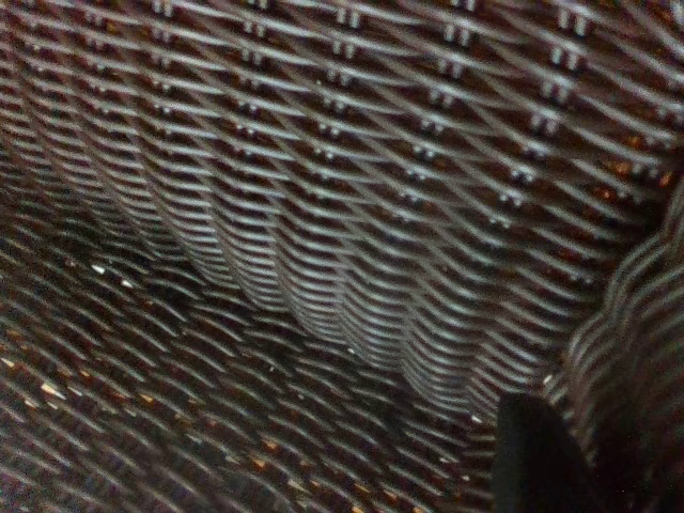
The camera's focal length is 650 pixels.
The distance of the surface at [532, 471] from the surface at [636, 402] is about 1.4 inches.
The surface at [680, 428] sits 4.4 inches from the camera.
The distance from the camera to the surface at [532, 471] is 3.7 inches.
The camera depth at the surface at [636, 402] is 4.7 inches.
